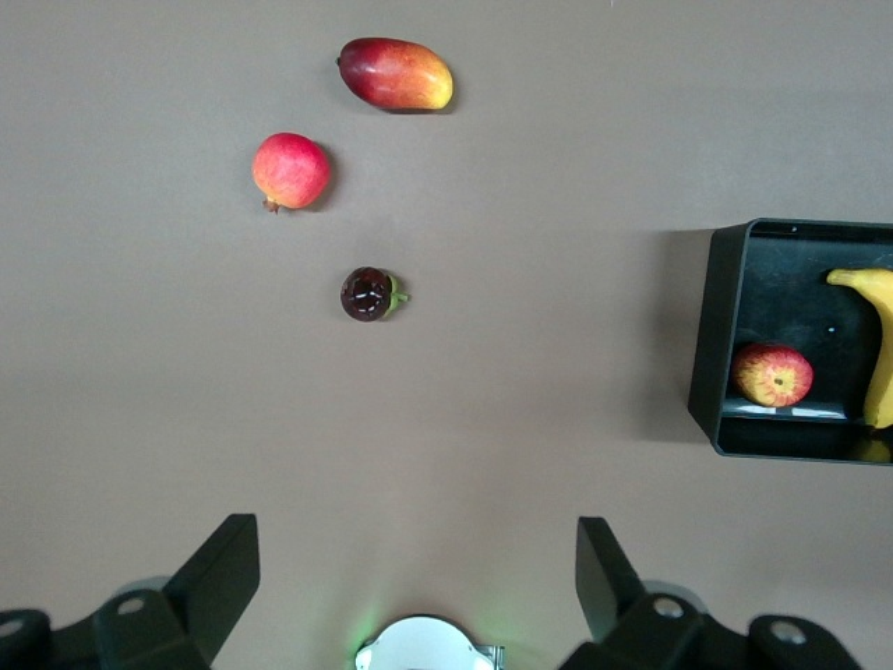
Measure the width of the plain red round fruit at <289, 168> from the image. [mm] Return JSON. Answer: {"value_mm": 80}
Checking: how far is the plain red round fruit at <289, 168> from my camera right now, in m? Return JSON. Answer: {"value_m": 0.565}
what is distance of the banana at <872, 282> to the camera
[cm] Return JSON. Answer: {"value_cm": 58.6}
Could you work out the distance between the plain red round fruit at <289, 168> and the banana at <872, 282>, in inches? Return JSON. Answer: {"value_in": 25.3}
